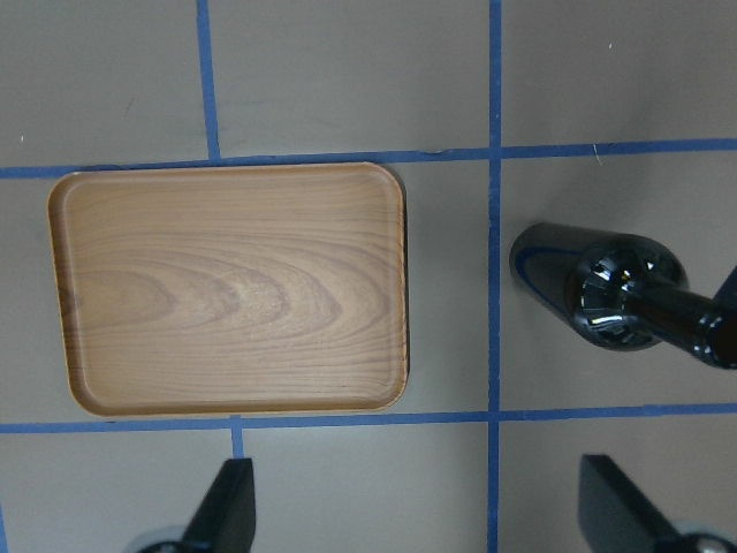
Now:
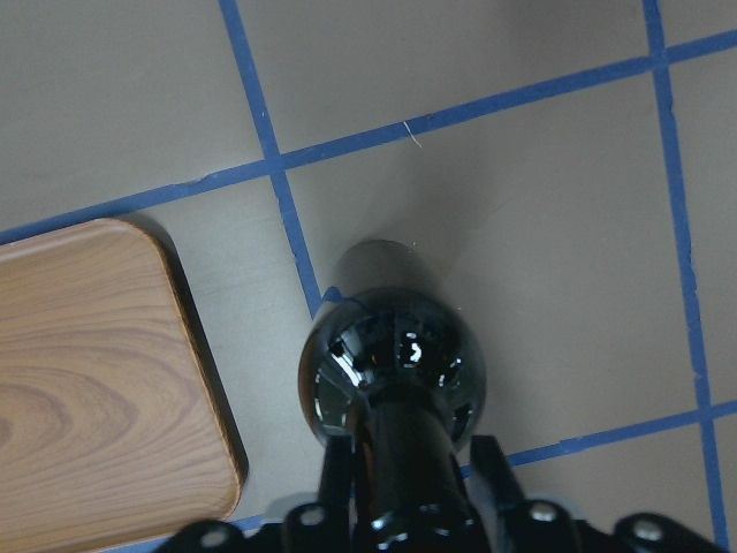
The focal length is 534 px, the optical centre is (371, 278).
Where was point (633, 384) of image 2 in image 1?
[707, 371]
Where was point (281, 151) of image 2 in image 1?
[502, 145]
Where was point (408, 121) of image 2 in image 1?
[596, 144]
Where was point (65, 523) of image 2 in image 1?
[256, 387]
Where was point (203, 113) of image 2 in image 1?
[455, 106]
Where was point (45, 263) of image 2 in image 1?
[310, 186]
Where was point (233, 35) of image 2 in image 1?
[492, 57]
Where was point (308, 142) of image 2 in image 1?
[522, 142]
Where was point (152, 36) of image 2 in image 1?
[436, 45]
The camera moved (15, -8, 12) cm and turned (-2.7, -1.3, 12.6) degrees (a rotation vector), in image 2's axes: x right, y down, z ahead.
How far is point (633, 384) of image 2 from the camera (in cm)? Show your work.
Match in image 1: (707, 371)
Lens distortion: small
With the camera's turn undone = (707, 371) rotated by (2.7, 1.3, -12.6) degrees = (732, 269)
Shift in y = 269 − 384 = -115 px
Pixels from centre = 269 − 278 = -9 px
Depth = (focal length × move down − pixels from centre × move ahead) ÷ shift = (534 × (-8) − (-9) × 12) ÷ (-115) = (-4272 − (-108)) ÷ (-115) = -4164 ÷ (-115) = 36.2 cm
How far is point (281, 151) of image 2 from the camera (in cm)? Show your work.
Match in image 1: (502, 145)
Lens distortion: small
With the camera's turn undone = (502, 145) rotated by (2.7, 1.3, -12.6) degrees = (481, 90)
Shift in x = 481 − 281 = 200 px
Pixels from centre = 481 − 371 = 110 px
Depth = (focal length × move right − pixels from centre × move ahead) ÷ shift = (534 × 15 − 110 × 12) ÷ 200 = (8010 − 1320) ÷ 200 = 6690 ÷ 200 = 33.5 cm
